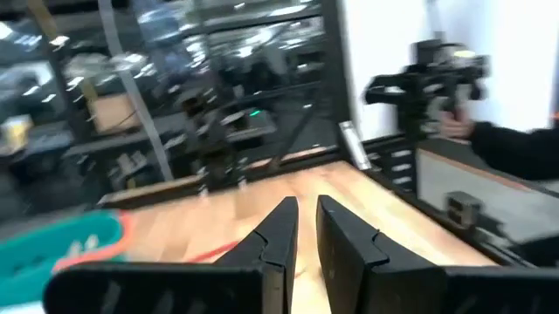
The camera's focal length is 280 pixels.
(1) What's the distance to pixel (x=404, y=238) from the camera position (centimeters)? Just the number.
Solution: 44.8
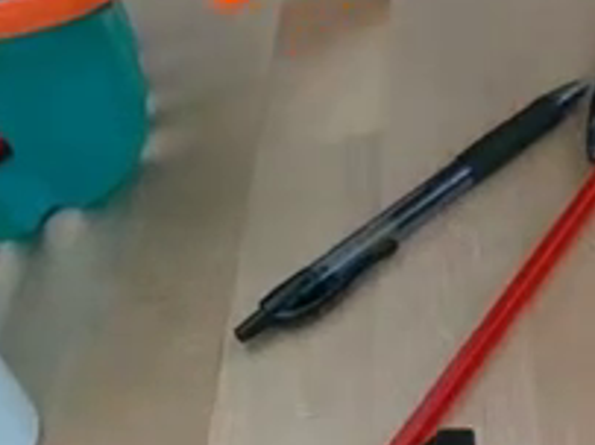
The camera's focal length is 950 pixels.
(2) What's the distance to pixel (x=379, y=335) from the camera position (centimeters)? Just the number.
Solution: 28.0
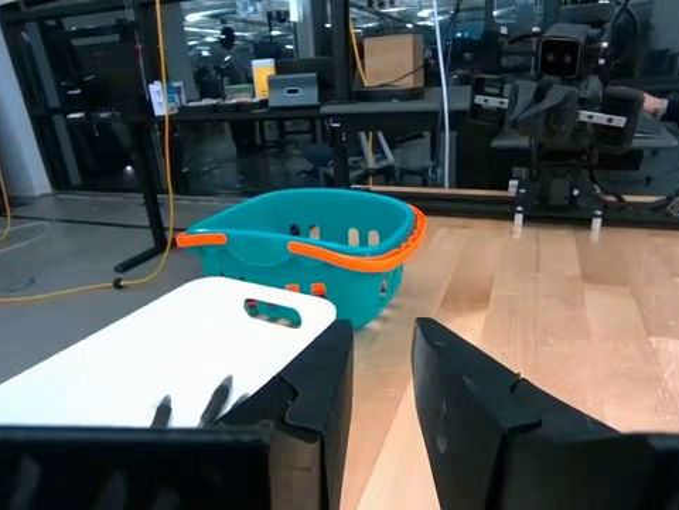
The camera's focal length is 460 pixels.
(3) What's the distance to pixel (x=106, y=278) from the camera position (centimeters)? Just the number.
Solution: 257.6
